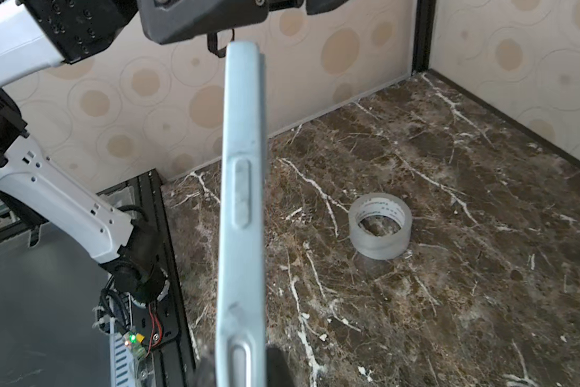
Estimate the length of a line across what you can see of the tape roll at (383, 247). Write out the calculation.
True span ≈ 10.5 cm
Opposite edges: (379, 192), (379, 259)
Span in the image = 259 - 192 = 67 px
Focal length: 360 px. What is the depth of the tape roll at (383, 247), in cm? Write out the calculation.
Depth = focal length × true span / span in the image = 360 × 10.5 / 67 = 56.4 cm
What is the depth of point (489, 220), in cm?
58.0
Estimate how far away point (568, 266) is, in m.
0.505
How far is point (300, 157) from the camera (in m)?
0.781
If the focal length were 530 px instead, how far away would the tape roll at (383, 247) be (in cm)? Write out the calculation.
Depth = focal length × true span / span in the image = 530 × 10.5 / 67 = 83.1 cm
